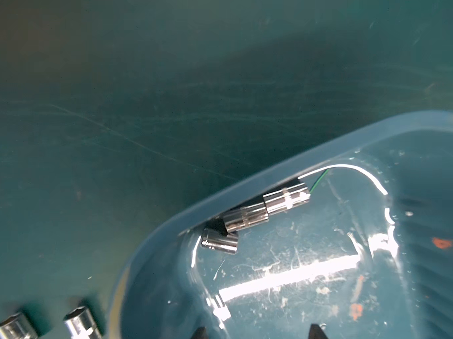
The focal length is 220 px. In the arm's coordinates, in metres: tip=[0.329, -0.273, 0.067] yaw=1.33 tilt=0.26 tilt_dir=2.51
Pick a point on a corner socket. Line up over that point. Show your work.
Corner socket: pixel (219, 241)
Going straight down, the gripper lands at: (251, 259)
Error right in the picture ~ -0.019 m
Error up in the picture ~ 0.013 m
Picture right, in the arm's axes = (cos(yaw), sin(yaw)) = (cos(1.33), sin(1.33)) = (0.238, 0.971)
Picture up, in the arm's axes = (-sin(yaw), cos(yaw)) = (-0.971, 0.238)
Move = error right * picture right + error up * picture up = -0.019 * (0.238, 0.971) + 0.013 * (-0.971, 0.238) = (-0.017, -0.015) m
New position = tip + move = (0.329, -0.273) + (-0.017, -0.015) = (0.312, -0.288) m
Length of the move = sqrt((-0.017)**2 + (-0.015)**2) = 0.023 m
Lined up before the move (within 0.02 m)? 0.023 >= 0.02, so no
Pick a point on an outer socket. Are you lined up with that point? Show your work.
Outer socket: pixel (285, 200)
Going straight down, the gripper lands at: (251, 259)
Error right in the picture ~ 0.021 m
Error up in the picture ~ 0.036 m
Picture right, in the arm's axes = (cos(yaw), sin(yaw)) = (cos(1.33), sin(1.33)) = (0.238, 0.971)
Picture up, in the arm's axes = (-sin(yaw), cos(yaw)) = (-0.971, 0.238)
Move = error right * picture right + error up * picture up = 0.021 * (0.238, 0.971) + 0.036 * (-0.971, 0.238) = (-0.030, 0.029) m
New position = tip + move = (0.329, -0.273) + (-0.030, 0.029) = (0.299, -0.244) m
Length of the move = sqrt((-0.030)**2 + 0.029**2) = 0.042 m
Lined up (within 0.02 m)? 0.042 >= 0.02, so no
